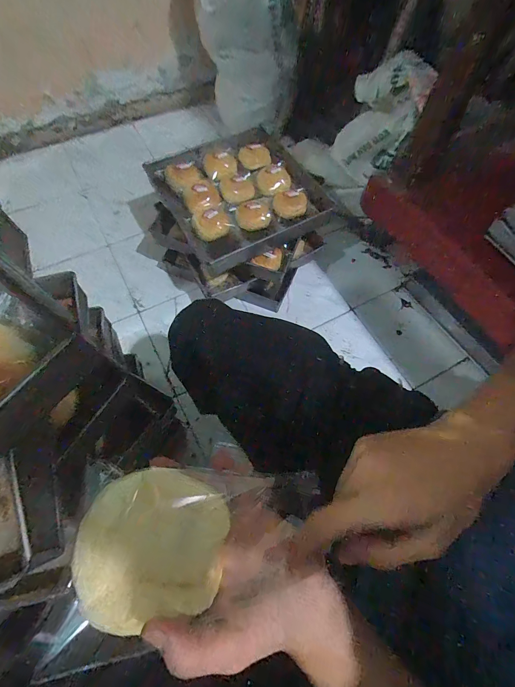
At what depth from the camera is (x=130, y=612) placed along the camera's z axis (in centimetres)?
18.8

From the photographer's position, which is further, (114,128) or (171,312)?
(114,128)

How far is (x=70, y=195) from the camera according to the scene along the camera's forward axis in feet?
4.107

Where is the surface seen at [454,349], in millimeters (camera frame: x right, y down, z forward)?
(568, 17, 932)

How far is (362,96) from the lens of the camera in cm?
100.2

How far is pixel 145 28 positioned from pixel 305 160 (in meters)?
0.748

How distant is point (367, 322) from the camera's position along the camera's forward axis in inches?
39.12

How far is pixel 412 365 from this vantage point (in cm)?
92.7

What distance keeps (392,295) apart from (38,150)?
4.492 feet

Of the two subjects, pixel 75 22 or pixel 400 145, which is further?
pixel 75 22

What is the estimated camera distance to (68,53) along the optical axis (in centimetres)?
106.9

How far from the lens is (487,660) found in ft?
0.726

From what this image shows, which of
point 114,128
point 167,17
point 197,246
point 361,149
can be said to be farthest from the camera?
point 114,128

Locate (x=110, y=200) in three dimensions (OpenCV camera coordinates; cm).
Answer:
(-53.1, -51.5, 116.6)

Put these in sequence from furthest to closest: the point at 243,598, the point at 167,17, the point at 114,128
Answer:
the point at 114,128 → the point at 167,17 → the point at 243,598

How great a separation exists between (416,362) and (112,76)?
1.426 meters

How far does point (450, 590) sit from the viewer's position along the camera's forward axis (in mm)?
250

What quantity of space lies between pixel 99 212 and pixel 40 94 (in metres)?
0.445

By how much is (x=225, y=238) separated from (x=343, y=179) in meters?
0.513

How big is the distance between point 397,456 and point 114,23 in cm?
148.1

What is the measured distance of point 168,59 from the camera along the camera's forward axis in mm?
1239

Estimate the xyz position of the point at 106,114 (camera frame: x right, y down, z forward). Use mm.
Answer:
(-592, -901, 1269)
